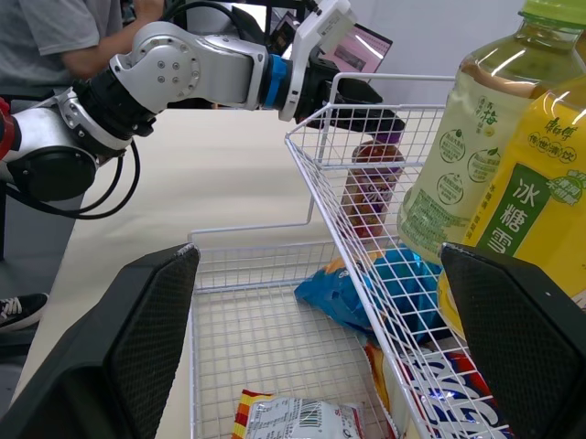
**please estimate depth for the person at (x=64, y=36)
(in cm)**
Around 84.0 centimeters.

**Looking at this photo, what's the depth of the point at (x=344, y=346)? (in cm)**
Around 32.1 centimeters.

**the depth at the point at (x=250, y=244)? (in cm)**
Around 41.5 centimeters.

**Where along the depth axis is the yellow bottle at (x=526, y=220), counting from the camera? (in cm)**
Around 13.8 centimeters.

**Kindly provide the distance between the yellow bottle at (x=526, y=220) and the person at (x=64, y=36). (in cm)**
Around 104.5 centimeters.

